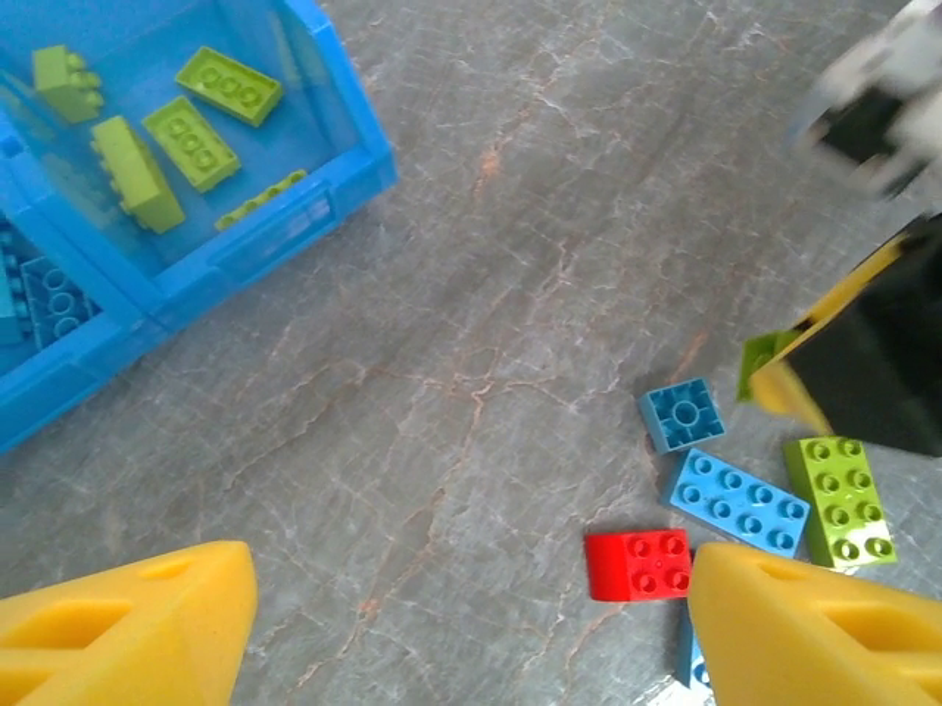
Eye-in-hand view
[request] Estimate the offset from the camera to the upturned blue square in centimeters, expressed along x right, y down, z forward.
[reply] (11.7, 3.2, 30.6)
